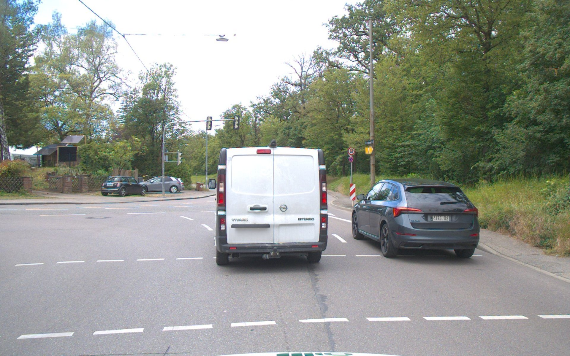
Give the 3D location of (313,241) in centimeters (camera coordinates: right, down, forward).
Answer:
(36, 99, 747)

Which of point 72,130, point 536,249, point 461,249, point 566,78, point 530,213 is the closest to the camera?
point 461,249

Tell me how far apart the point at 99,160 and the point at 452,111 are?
29.4 m

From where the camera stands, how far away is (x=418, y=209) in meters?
8.38

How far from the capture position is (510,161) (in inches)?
793

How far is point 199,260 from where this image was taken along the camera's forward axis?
28.3 ft

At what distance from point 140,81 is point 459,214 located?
2227 inches

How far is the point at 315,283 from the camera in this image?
7025 millimetres

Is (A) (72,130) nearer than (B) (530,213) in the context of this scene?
No

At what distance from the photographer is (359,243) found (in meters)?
10.9

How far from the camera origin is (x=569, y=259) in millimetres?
8764

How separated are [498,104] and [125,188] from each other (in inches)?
983

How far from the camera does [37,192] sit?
1289 inches

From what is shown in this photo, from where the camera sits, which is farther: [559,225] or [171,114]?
[171,114]

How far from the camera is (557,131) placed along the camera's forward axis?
17019 mm

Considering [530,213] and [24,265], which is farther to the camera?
[530,213]

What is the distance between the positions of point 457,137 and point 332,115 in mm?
37076

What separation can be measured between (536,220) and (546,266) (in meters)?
2.40

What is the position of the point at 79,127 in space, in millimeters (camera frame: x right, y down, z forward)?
(-20020, -4316, 45717)

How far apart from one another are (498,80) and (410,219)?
15.8 meters

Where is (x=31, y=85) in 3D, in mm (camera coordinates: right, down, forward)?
(-20617, -6824, 38242)

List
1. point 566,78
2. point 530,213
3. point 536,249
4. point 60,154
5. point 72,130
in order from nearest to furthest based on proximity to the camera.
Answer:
1. point 536,249
2. point 530,213
3. point 566,78
4. point 60,154
5. point 72,130

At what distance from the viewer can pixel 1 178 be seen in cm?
2958
